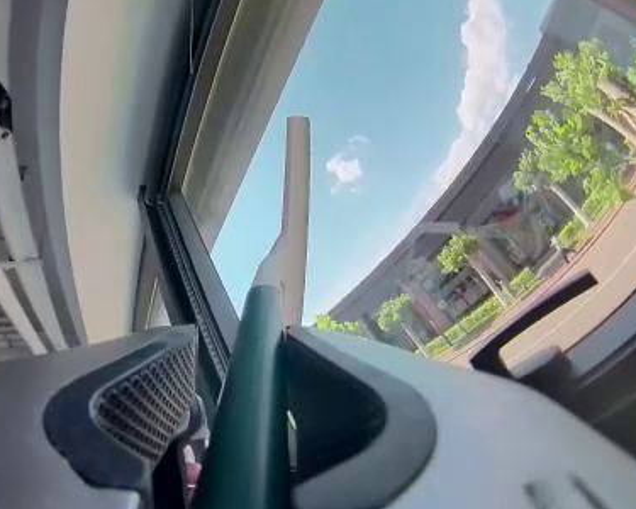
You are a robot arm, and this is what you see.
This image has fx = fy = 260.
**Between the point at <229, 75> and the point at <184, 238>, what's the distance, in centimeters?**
42

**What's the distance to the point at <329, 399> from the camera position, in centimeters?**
9

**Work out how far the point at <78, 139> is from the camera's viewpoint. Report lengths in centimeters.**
41

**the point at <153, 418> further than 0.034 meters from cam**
yes

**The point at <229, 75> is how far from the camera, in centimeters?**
49

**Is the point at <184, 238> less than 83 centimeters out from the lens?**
yes

